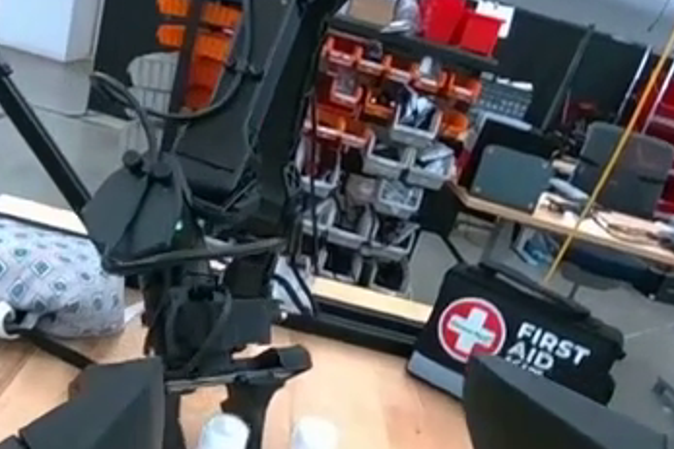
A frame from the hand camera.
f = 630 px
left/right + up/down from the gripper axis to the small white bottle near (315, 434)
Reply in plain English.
Aligning the claw with the small white bottle near (315, 434) in the tool frame takes 36 mm to the right and 217 mm down.
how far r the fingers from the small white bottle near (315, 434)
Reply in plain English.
The Euclidean distance from the gripper fingertips to the small white bottle near (315, 434) is 368 mm.
